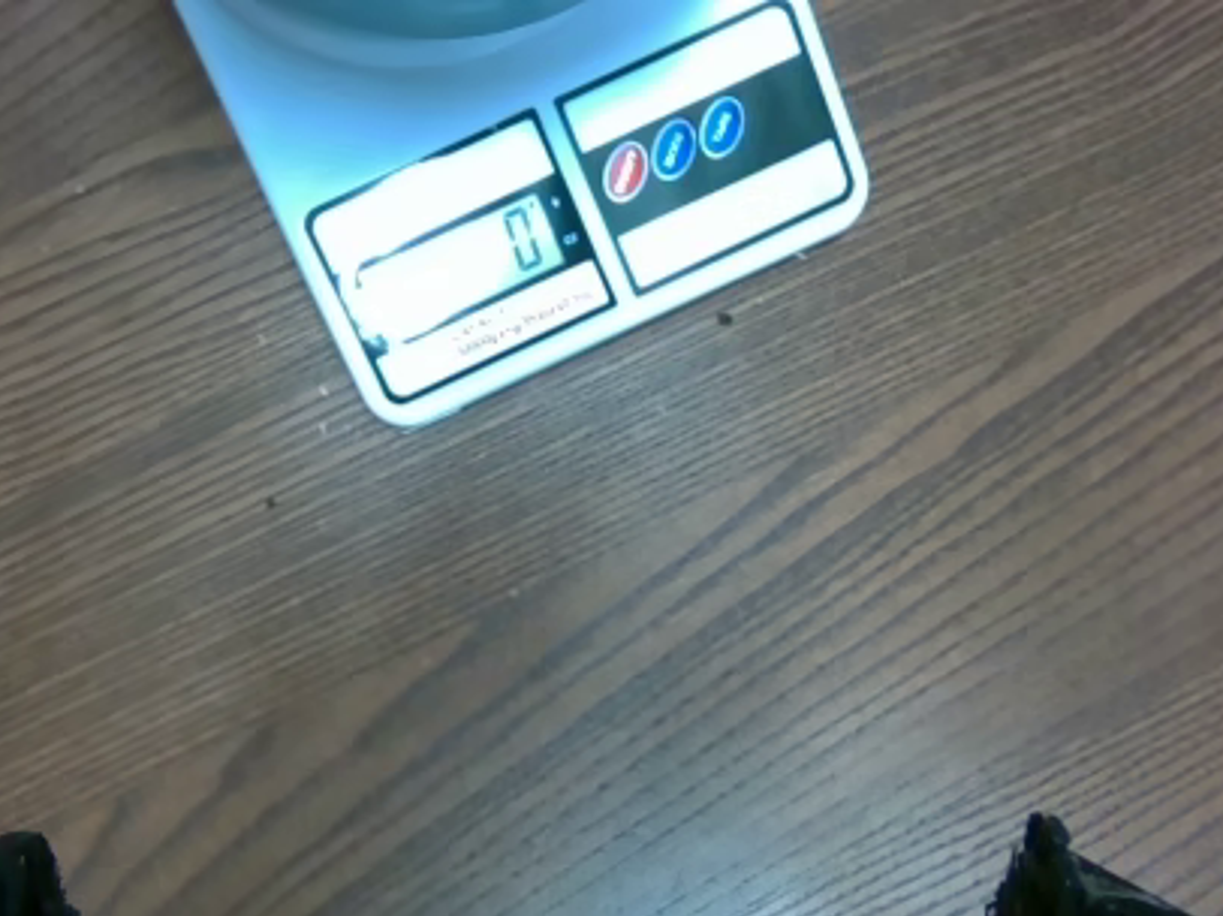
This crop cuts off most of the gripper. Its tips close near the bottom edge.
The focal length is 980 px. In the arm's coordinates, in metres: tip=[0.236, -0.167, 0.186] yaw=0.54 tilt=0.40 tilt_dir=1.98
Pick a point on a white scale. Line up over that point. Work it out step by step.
White scale: pixel (528, 191)
Going straight down, the gripper lands at: (508, 619)
Offset right in the image ~ 0.003 m
Offset up in the image ~ 0.118 m
Image right, in the arm's axes = (cos(yaw), sin(yaw)) = (cos(0.54), sin(0.54)) = (0.858, 0.514)
Image up, in the arm's axes = (-sin(yaw), cos(yaw)) = (-0.514, 0.858)
Move = offset right * image right + offset up * image up = 0.003 * (0.858, 0.514) + 0.118 * (-0.514, 0.858) = (-0.058, 0.103) m
Goal = tip + move = (0.236, -0.167) + (-0.058, 0.103) = (0.178, -0.064) m
Distance to move = sqrt((-0.058)**2 + 0.103**2) = 0.118 m
Lined up before the move (within 0.02 m)? 0.118 >= 0.02, so no
